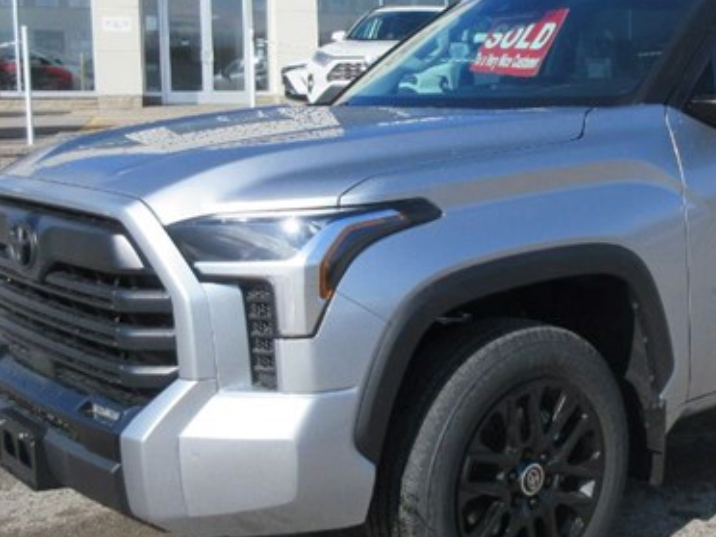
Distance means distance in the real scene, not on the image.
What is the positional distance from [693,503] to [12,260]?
237 cm

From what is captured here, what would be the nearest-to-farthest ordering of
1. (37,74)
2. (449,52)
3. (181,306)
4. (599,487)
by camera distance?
(181,306)
(599,487)
(449,52)
(37,74)

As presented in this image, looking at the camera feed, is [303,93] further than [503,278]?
Yes

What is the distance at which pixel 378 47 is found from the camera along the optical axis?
618 inches

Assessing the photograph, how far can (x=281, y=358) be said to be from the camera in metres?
2.78

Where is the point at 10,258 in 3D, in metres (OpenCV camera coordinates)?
(-0.98, -0.03, 3.49)

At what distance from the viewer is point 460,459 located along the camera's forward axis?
9.82 ft

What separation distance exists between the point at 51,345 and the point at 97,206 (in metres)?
0.52

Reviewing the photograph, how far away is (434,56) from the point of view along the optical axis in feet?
14.6

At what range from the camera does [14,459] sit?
3.38m

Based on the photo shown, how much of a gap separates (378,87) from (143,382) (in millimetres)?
1953

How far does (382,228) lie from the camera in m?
2.85

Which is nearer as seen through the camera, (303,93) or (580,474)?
(580,474)

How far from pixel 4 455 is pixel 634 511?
2028mm

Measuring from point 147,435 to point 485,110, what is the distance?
1.46 meters

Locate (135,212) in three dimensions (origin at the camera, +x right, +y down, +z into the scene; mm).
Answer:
(-526, -136, 2886)

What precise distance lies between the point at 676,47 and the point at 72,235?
74.4 inches

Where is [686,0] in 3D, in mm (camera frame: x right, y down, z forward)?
(1091, -893, 3767)

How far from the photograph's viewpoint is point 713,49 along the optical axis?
11.8 feet

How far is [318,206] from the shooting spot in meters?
2.81

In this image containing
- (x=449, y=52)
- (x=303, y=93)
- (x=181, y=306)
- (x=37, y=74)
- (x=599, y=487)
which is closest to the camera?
(x=181, y=306)

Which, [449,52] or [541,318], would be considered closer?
[541,318]

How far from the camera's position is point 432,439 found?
295cm
